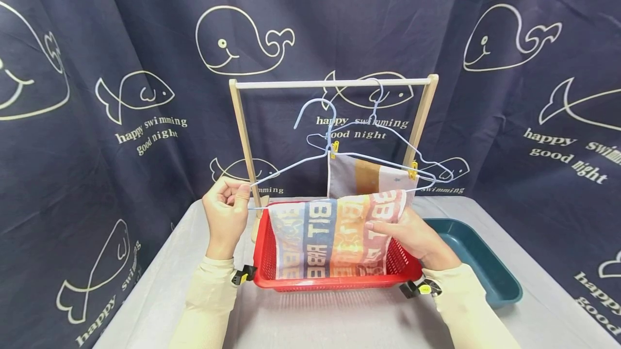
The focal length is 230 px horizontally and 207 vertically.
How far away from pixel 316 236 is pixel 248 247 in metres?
0.278

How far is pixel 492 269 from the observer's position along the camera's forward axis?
53.3 cm

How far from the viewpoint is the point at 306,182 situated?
31.31 inches

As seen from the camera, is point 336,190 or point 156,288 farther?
point 336,190

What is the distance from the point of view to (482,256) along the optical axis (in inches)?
22.05

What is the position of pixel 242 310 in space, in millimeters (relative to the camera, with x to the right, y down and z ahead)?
(-136, 330, 495)

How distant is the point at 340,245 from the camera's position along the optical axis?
0.464 meters

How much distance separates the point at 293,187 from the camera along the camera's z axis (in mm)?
810

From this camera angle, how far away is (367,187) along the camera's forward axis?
0.643m

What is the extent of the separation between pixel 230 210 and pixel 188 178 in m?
0.526

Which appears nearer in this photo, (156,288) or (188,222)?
(156,288)

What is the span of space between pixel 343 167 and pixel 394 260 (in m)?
0.298

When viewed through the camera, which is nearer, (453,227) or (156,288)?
(156,288)

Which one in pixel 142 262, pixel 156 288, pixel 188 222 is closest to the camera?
pixel 156 288

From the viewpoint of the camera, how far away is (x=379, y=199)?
420mm

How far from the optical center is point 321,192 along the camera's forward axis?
834 mm

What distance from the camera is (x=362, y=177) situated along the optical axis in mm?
633

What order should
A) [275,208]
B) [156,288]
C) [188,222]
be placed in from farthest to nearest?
[188,222], [156,288], [275,208]

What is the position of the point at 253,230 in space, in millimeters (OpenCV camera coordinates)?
(-157, 188, 690)

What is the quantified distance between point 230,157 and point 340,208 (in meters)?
0.458

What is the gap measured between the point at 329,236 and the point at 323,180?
0.353 metres

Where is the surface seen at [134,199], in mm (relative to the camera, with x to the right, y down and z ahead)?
(-448, 75, 601)

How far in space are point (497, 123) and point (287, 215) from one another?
666 millimetres
